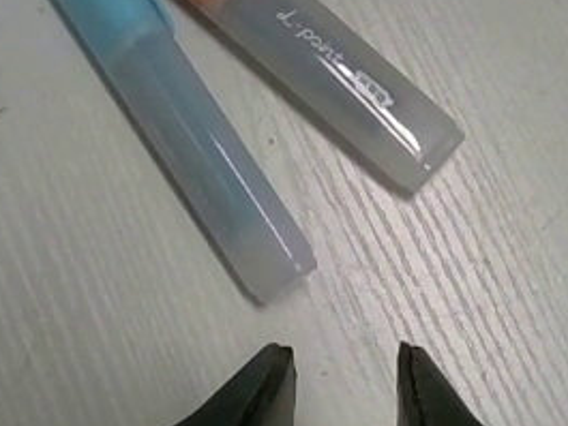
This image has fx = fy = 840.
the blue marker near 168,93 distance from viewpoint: 8.6 in.
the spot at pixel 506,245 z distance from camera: 9.1 in.
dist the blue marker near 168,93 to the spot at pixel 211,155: 0.7 in.
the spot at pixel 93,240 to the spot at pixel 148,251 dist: 0.6 in.
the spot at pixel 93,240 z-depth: 9.0 in.
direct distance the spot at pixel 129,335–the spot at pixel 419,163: 3.5 in.
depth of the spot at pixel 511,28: 9.5 in.
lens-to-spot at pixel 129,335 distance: 8.8 in.
